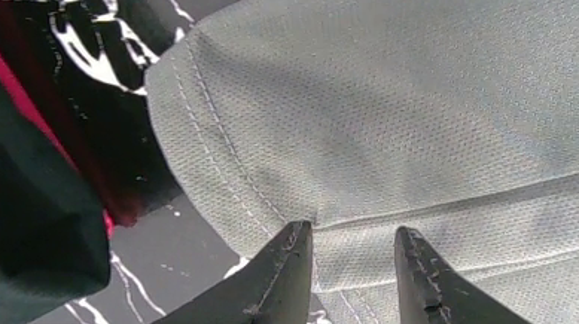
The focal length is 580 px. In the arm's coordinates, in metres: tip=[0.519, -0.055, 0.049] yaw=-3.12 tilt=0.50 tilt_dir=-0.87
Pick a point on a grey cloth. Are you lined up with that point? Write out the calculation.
Grey cloth: at (564, 72)
Where the gripper would land: (384, 189)
Offset right in the picture: about 0.044 m
Offset up in the picture: about 0.041 m
Picture right, in the arm's axes = (cos(yaw), sin(yaw)) = (cos(-3.12), sin(-3.12)) = (-1.000, -0.022)
Picture up, in the arm's axes = (-sin(yaw), cos(yaw)) = (0.022, -1.000)
Move = offset right * picture right + offset up * picture up = 0.044 * (-1.000, -0.022) + 0.041 * (0.022, -1.000) = (-0.043, -0.042) m
Target = tip + move = (0.519, -0.055) + (-0.043, -0.042) = (0.476, -0.097) m
Distance to move = sqrt((-0.043)^2 + (-0.042)^2) = 0.060 m
Lined up (within 0.02 m)? 0.060 >= 0.02, so no
